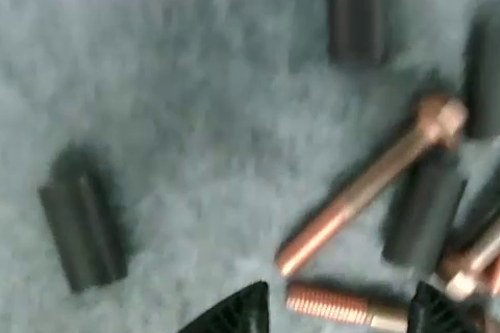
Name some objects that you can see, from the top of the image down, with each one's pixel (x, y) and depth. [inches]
- copper bolt: [440, 118], 5.5 in
- black cylinder: [417, 235], 5.8 in
- black cylinder: [86, 236], 5.5 in

